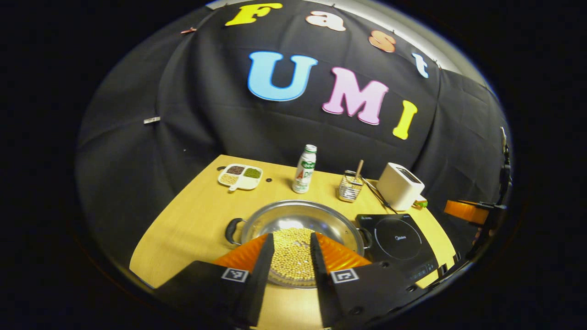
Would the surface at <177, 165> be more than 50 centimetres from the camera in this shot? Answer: yes
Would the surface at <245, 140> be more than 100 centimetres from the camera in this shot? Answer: no
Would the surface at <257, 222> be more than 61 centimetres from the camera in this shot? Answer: no
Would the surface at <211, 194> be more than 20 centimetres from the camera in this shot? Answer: yes
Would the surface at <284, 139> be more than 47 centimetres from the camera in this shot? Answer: yes
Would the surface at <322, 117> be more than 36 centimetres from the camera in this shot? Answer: yes
